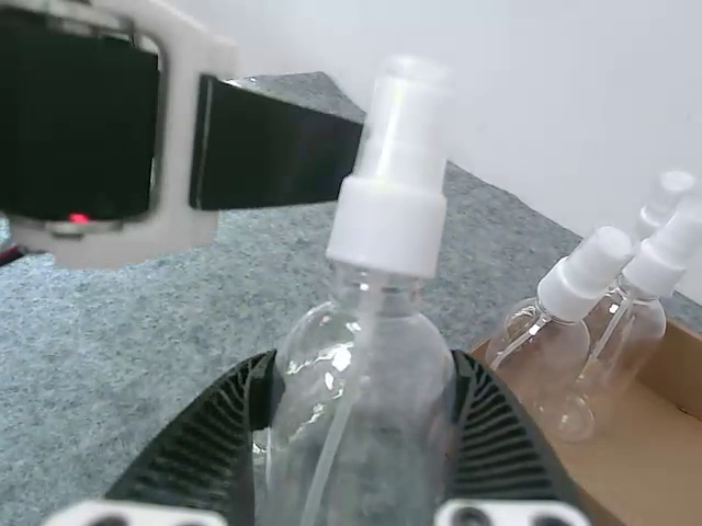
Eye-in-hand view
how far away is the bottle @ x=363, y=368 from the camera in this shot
around 10.6 centimeters
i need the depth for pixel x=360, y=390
around 10.6 centimeters
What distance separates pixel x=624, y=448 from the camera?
around 28.1 centimeters
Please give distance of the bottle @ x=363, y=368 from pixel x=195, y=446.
around 3.6 centimeters
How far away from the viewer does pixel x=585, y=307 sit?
around 21.7 centimeters
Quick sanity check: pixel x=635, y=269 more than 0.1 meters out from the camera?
yes
